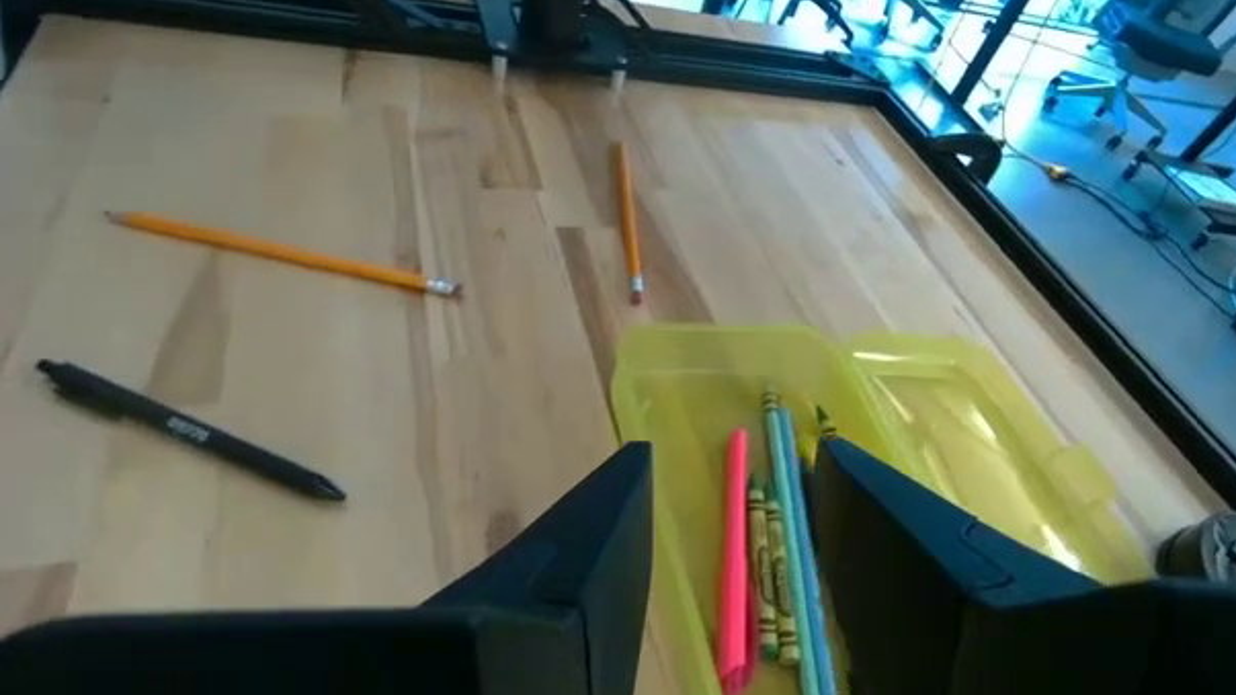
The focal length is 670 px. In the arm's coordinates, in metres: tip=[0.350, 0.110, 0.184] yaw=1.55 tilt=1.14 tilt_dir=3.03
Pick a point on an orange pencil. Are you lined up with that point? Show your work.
Orange pencil: pixel (152, 224)
Going straight down, the gripper lands: below the image
Gap right in the image ≈ -0.263 m
Gap up in the image ≈ 0.237 m
Image right, in the arm's axes = (cos(yaw), sin(yaw)) = (cos(1.55), sin(1.55)) = (0.021, 1.000)
Image up, in the arm's axes = (-sin(yaw), cos(yaw)) = (-1.000, 0.021)
Move = gap right * image right + gap up * image up = -0.263 * (0.021, 1.000) + 0.237 * (-1.000, 0.021) = (-0.243, -0.258) m
Goal = tip + move = (0.350, 0.110) + (-0.243, -0.258) = (0.107, -0.148) m
Length of the move = sqrt((-0.243)^2 + (-0.258)^2) = 0.354 m
Lined up (within 0.02 m)? 0.354 >= 0.02, so no
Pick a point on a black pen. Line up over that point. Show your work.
Black pen: pixel (89, 390)
Going straight down, the gripper lands: below the image
Gap right in the image ≈ -0.232 m
Gap up in the image ≈ 0.124 m
Image right, in the arm's axes = (cos(yaw), sin(yaw)) = (cos(1.55), sin(1.55)) = (0.021, 1.000)
Image up, in the arm's axes = (-sin(yaw), cos(yaw)) = (-1.000, 0.021)
Move = gap right * image right + gap up * image up = -0.232 * (0.021, 1.000) + 0.124 * (-1.000, 0.021) = (-0.129, -0.229) m
Goal = tip + move = (0.350, 0.110) + (-0.129, -0.229) = (0.221, -0.119) m
Length of the move = sqrt((-0.129)^2 + (-0.229)^2) = 0.263 m
Lined up before moving (within 0.02 m)? 0.263 >= 0.02, so no
